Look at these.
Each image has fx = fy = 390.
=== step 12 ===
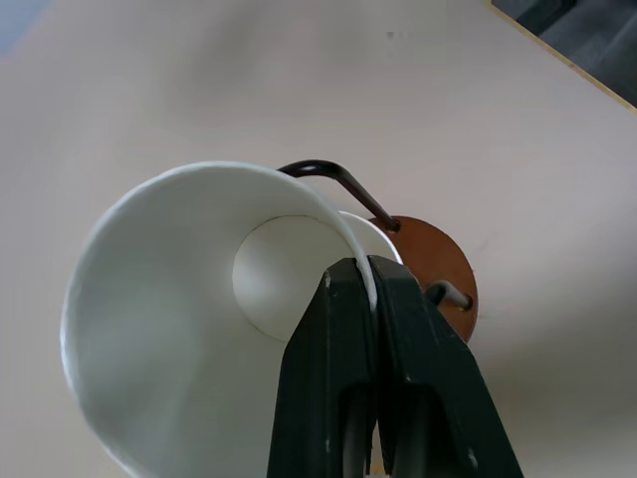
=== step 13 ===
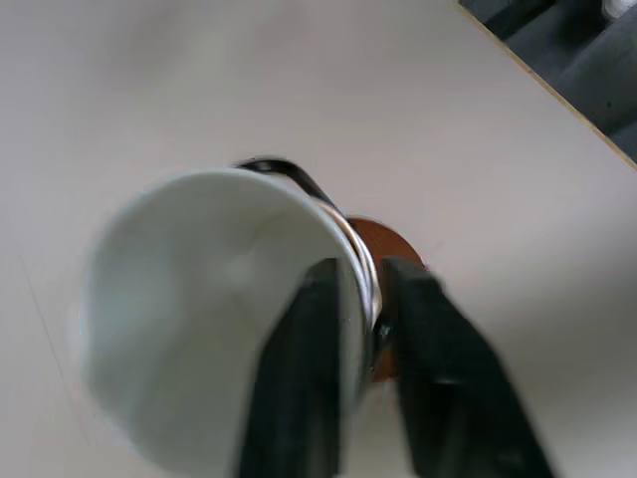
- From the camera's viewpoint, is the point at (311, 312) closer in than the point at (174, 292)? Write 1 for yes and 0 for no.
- 1
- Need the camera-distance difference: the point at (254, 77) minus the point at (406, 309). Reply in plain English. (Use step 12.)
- The point at (254, 77) is farther from the camera than the point at (406, 309) by 25.1 centimeters.
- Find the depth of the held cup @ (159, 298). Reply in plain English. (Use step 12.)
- Measured from the camera, the held cup @ (159, 298) is 11.0 centimeters away.
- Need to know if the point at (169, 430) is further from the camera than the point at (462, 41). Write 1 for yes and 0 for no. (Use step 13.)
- 0
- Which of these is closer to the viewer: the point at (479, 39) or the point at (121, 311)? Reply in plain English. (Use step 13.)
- The point at (479, 39) and the point at (121, 311) differ in depth, and the closer of them is the point at (121, 311).
